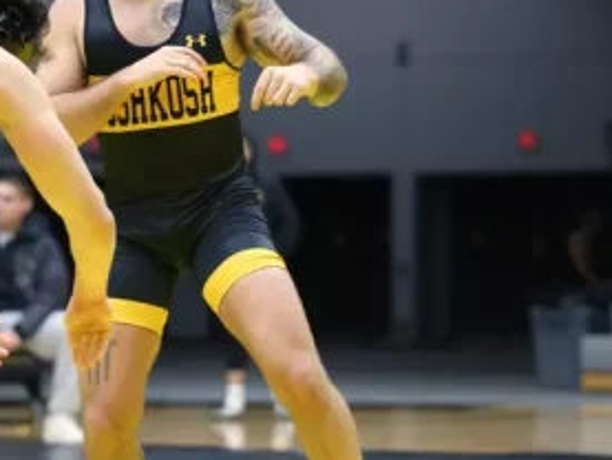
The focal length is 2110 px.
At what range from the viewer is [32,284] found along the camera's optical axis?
10.5 m

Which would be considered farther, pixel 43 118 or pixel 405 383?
pixel 405 383

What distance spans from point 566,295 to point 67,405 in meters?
7.15

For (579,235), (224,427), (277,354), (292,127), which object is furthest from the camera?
(292,127)

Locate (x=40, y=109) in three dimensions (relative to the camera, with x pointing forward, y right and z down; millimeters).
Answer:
(4014, -507, -230)

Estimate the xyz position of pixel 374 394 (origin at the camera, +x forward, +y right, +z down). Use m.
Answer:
(13.73, 0.44, 1.06)

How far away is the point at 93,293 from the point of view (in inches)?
167

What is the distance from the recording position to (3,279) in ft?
34.6

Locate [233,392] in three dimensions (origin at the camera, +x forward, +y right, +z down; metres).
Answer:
(11.58, -0.40, 0.89)

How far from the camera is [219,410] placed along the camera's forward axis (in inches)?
477

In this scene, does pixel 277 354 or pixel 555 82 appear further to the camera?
pixel 555 82

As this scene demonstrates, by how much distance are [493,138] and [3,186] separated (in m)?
11.0

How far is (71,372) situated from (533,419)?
2782 mm

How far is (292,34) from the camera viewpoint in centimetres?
510

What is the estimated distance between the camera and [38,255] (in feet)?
34.3

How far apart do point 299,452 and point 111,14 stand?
13.1 feet

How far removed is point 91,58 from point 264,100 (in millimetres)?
617

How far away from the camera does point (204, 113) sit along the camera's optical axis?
5.11m

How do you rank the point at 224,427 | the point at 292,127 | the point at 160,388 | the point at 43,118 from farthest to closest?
the point at 292,127 → the point at 160,388 → the point at 224,427 → the point at 43,118

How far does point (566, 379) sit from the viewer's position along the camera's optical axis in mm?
15452

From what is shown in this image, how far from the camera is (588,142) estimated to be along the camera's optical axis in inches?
805

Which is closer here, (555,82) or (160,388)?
(160,388)

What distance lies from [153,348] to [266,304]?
14.7 inches
